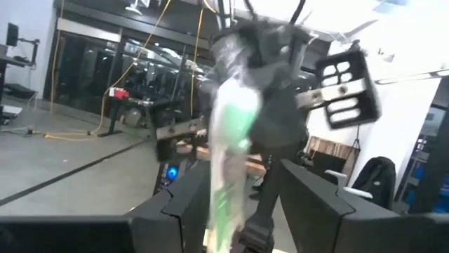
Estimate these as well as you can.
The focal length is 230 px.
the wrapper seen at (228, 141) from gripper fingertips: 1.7 centimetres
